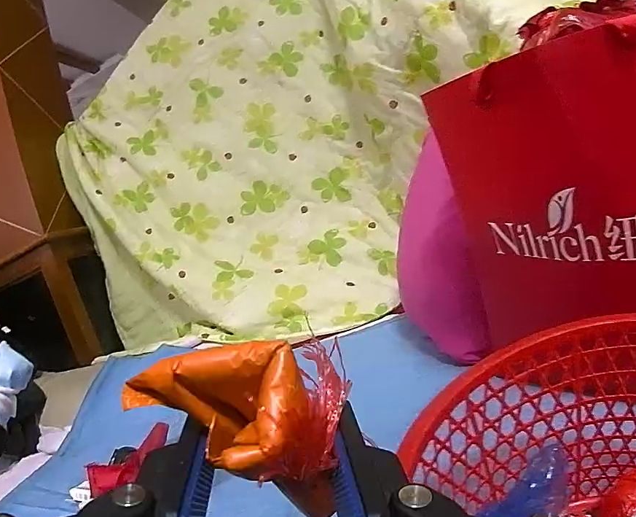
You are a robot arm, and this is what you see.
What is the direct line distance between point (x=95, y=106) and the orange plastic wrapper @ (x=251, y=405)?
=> roughly 57.4 in
